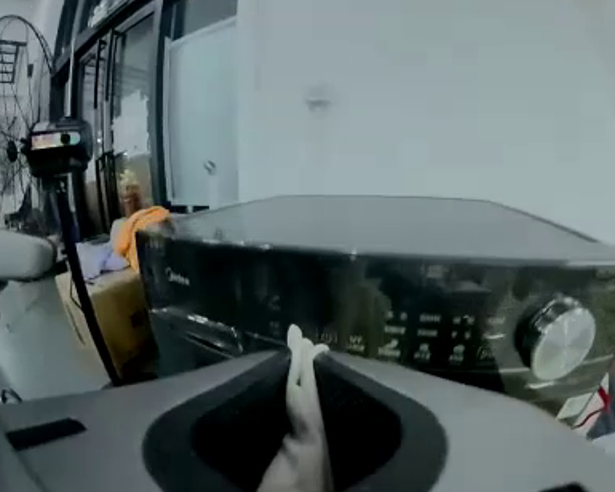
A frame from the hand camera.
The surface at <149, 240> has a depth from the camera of 28 centimetres.
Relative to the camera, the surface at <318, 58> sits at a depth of 80 centimetres.
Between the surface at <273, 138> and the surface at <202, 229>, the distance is 80 centimetres.
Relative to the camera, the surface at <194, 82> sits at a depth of 138 centimetres.
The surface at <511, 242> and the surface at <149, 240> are 41 centimetres apart.
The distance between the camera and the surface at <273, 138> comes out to 95 centimetres.
